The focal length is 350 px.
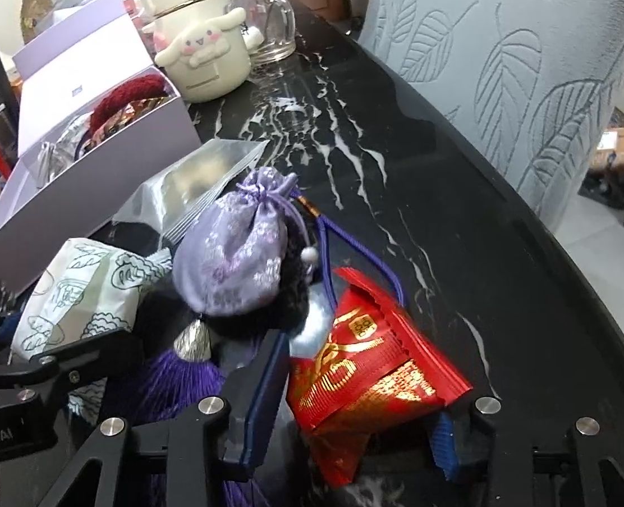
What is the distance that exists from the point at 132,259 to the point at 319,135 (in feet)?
0.514

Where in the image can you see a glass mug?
(273, 21)

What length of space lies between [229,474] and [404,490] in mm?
64

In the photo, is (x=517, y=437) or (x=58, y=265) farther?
(x=58, y=265)

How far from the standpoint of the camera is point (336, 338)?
0.328 feet

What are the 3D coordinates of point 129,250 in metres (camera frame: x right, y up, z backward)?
(-0.125, 0.002, -0.214)

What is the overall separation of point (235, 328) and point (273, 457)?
61 millimetres

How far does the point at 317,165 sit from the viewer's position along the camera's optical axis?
22.0 cm

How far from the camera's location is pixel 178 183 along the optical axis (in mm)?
199

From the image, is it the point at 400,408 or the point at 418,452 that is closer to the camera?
the point at 400,408

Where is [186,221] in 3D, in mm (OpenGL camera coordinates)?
(-68, 17, -177)

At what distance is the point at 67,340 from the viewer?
0.120m

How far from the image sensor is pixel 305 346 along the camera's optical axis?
0.140 meters

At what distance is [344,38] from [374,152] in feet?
1.011

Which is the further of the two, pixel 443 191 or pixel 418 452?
pixel 443 191

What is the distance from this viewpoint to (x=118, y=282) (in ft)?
0.483

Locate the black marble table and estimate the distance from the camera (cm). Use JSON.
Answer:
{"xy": [469, 212], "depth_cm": 16.5}

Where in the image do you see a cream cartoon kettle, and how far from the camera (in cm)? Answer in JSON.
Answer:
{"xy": [200, 38], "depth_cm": 27.6}

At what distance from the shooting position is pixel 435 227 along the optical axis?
164 millimetres

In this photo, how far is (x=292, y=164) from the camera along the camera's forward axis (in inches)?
8.95
